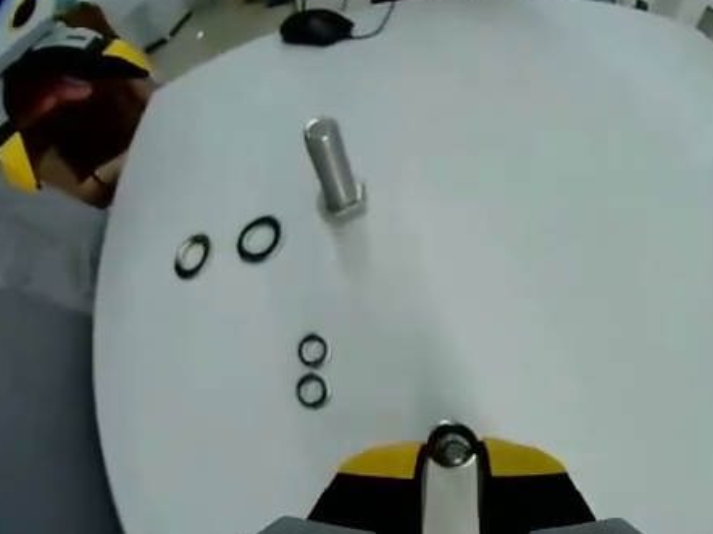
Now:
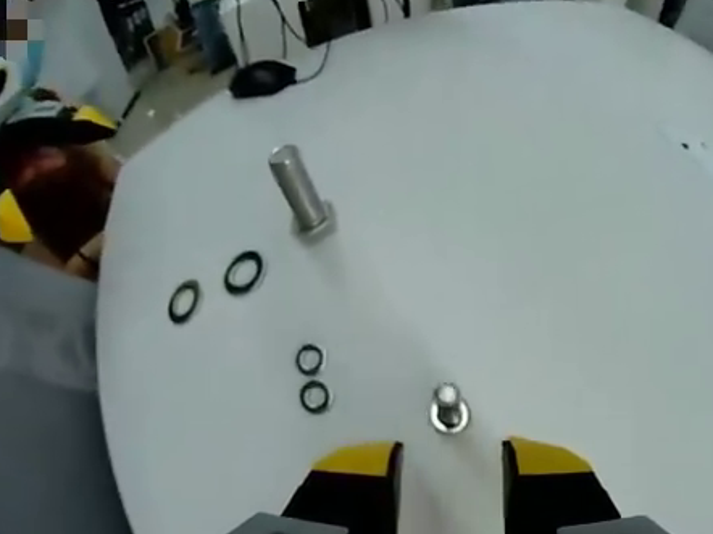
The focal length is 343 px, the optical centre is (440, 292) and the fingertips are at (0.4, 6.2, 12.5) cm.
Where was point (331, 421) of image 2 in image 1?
[325, 419]
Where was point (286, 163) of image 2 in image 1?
[322, 139]
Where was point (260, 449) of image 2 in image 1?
[248, 433]
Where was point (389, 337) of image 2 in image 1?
[401, 344]
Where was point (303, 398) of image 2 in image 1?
[300, 390]
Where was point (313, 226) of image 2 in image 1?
[341, 207]
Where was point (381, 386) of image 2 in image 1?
[383, 393]
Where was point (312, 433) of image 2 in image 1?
[304, 428]
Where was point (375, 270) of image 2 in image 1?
[399, 267]
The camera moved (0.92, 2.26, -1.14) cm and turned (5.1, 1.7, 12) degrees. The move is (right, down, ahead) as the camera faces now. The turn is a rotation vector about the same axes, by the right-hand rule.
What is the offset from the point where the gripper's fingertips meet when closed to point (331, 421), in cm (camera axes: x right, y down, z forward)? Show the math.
Match in image 1: (325, 419)
Lens distortion: large, but it mostly cancels out here
With the camera's turn undone = (325, 419) rotated by (-5.1, -1.7, -12) degrees = (342, 480)
Shift in y = 480 − 421 = 59 px
Pixels from centre = 480 − 292 = 188 px
Depth = (focal length × move down − pixels from centre × move ahead) / shift = (343 × 2.26 − 188 × (-1.14)) / 59 = (775.18 − (-214.32)) / 59 = 989.5 / 59 = 16.8 cm
Right of the camera ≈ -5.8 cm
Down from the camera ≈ 6.9 cm
Offset = (right, down, depth) − fingertips = (-5.8, 6.9, 16.8) − (0.4, 6.2, 12.5) = (-6.2, 0.7, 4.3) cm
If I closed now, would that point be between the fingertips? no
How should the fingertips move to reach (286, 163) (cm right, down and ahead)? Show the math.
Match in image 1: (322, 139)
Lens distortion: too large to triangulate
Depth by eye ≈ 16.6 cm
Right of the camera ≈ -8.5 cm
Down from the camera ≈ -7.1 cm
Offset = (right, down, depth) − fingertips = (-8.5, -7.1, 16.6) − (0.4, 6.2, 12.5) = (-8.9, -13.3, 4.1) cm
If I closed now, would that point be between the fingertips? no
